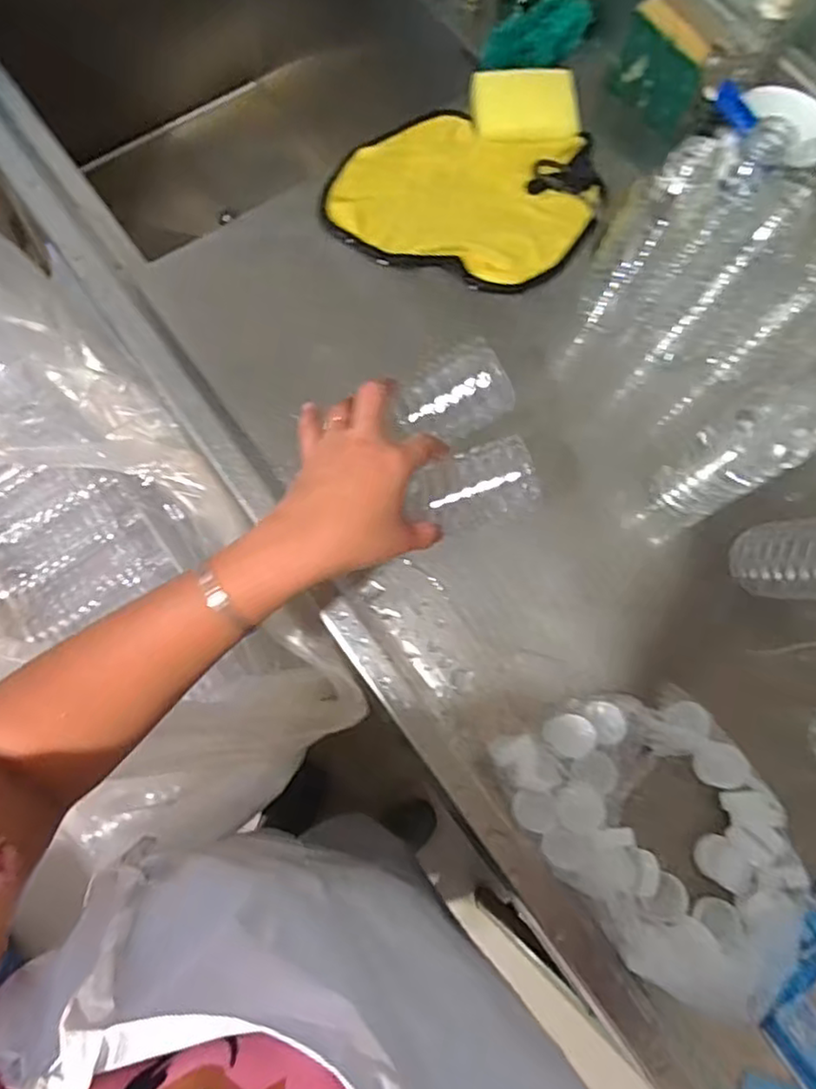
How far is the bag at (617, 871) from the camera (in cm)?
48.1
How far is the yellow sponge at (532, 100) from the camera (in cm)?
66.4
